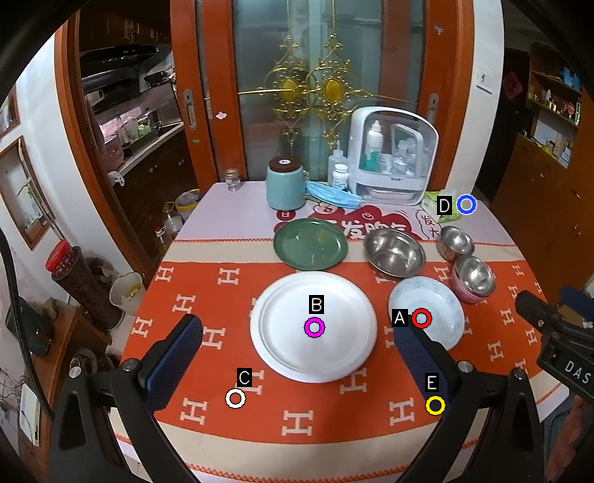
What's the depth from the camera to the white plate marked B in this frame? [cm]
40.0 cm

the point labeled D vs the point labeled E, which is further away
the point labeled D

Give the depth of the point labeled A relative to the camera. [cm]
39.7 cm

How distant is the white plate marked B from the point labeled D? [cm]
80.0 cm

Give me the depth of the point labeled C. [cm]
30.9 cm

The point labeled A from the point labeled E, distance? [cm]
39.8 cm

